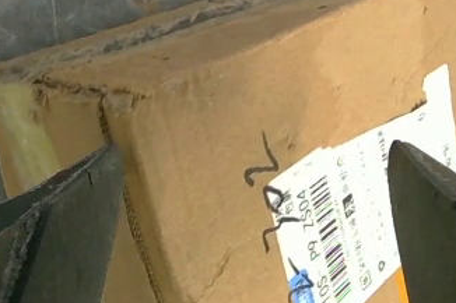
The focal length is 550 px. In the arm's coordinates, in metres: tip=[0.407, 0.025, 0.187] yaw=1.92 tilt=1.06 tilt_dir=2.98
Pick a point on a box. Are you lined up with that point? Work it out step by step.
Box: pixel (295, 63)
Spot straight below the gripper: (200, 148)
Offset right in the image: about 0.038 m
Offset up in the image: about 0.026 m
Image right, in the arm's axes = (cos(yaw), sin(yaw)) = (cos(1.92), sin(1.92)) = (-0.342, 0.940)
Image up, in the arm's axes = (-sin(yaw), cos(yaw)) = (-0.940, -0.342)
Move = offset right * image right + offset up * image up = 0.038 * (-0.342, 0.940) + 0.026 * (-0.940, -0.342) = (-0.037, 0.027) m
Goal = tip + move = (0.407, 0.025) + (-0.037, 0.027) = (0.370, 0.052) m
Distance to move = sqrt((-0.037)^2 + 0.027^2) = 0.046 m
Lined up (within 0.02 m)? 0.046 >= 0.02, so no
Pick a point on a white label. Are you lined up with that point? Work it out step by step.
White label: pixel (339, 252)
Spot straight below the gripper: (200, 148)
Offset right in the image: about 0.067 m
Offset up in the image: about -0.047 m
Image right, in the arm's axes = (cos(yaw), sin(yaw)) = (cos(1.92), sin(1.92)) = (-0.342, 0.940)
Image up, in the arm's axes = (-sin(yaw), cos(yaw)) = (-0.940, -0.342)
Move = offset right * image right + offset up * image up = 0.067 * (-0.342, 0.940) + (-0.047) * (-0.940, -0.342) = (0.021, 0.079) m
Goal = tip + move = (0.407, 0.025) + (0.021, 0.079) = (0.428, 0.104) m
Distance to move = sqrt(0.021^2 + 0.079^2) = 0.082 m
Lined up (within 0.02 m)? 0.082 >= 0.02, so no
